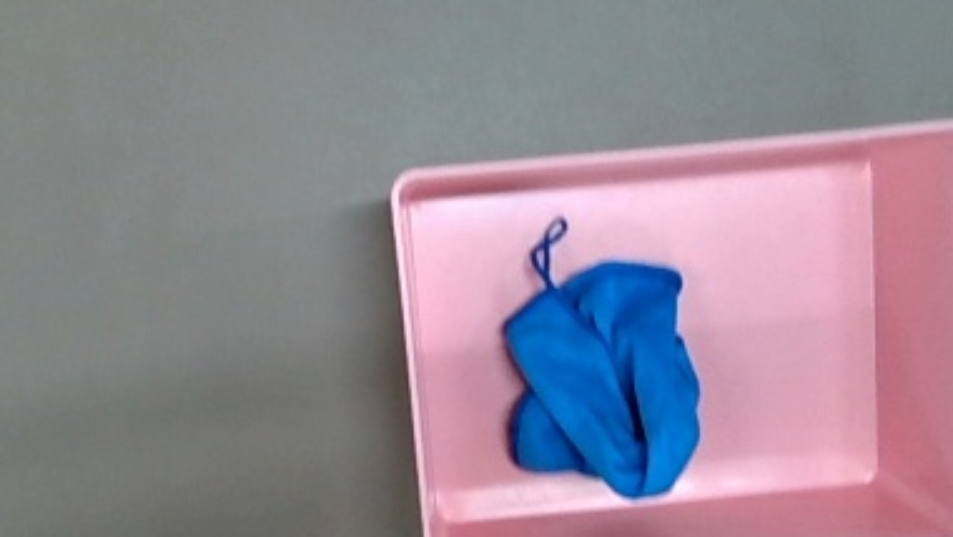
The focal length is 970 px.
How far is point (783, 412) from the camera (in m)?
0.640
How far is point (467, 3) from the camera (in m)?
0.596
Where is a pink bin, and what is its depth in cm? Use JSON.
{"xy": [826, 249], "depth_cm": 62.3}
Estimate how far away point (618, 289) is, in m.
0.603
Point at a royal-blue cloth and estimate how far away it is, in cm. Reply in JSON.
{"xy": [608, 410], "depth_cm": 58.9}
